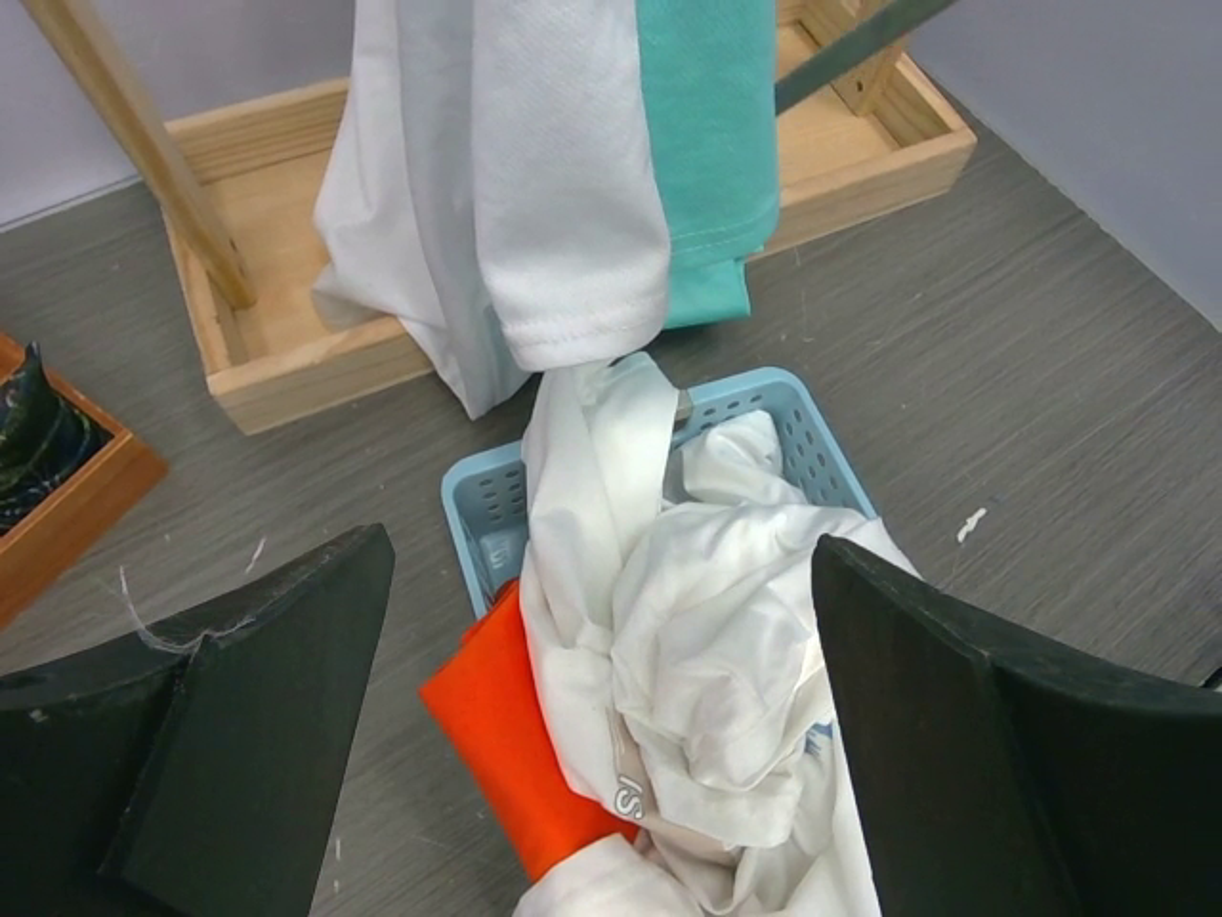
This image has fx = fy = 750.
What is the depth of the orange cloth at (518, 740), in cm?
30.9
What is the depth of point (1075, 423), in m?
0.521
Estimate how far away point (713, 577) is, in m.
0.335
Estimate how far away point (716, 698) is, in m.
0.293
